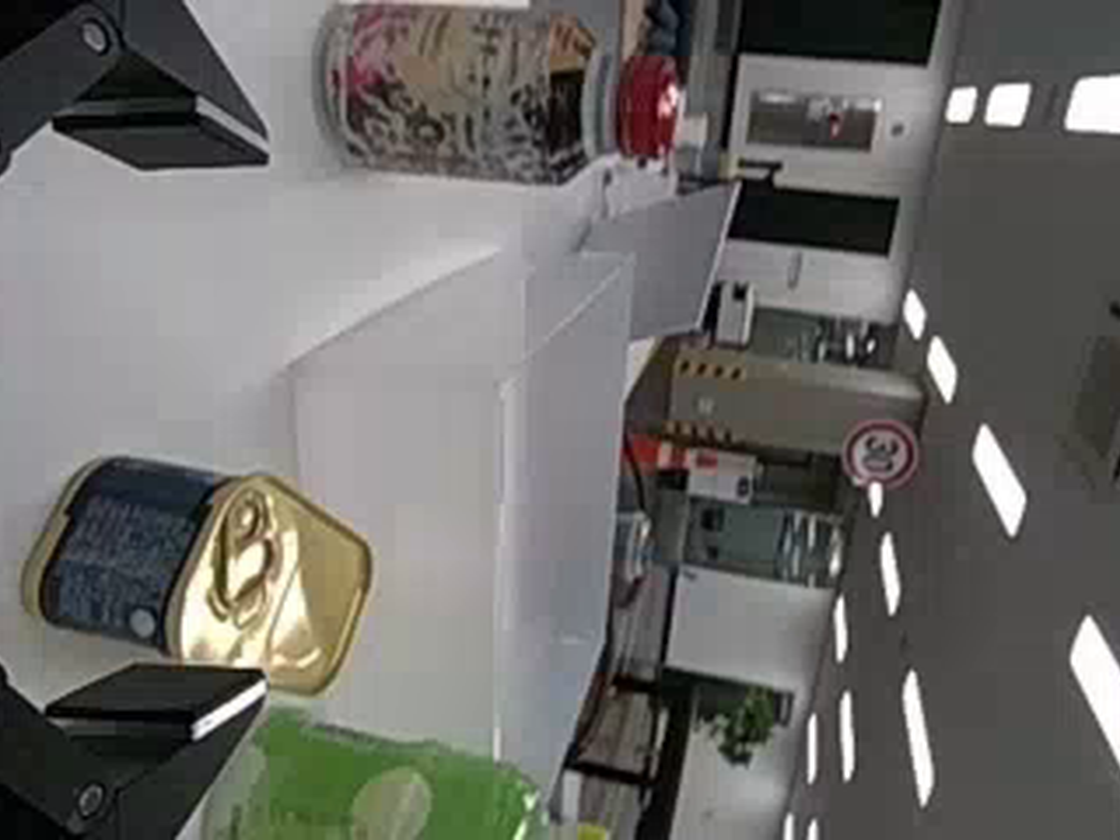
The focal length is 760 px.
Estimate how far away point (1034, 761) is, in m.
4.03
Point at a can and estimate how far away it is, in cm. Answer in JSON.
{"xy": [194, 565], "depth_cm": 19.5}
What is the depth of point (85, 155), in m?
0.20
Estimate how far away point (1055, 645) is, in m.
4.02
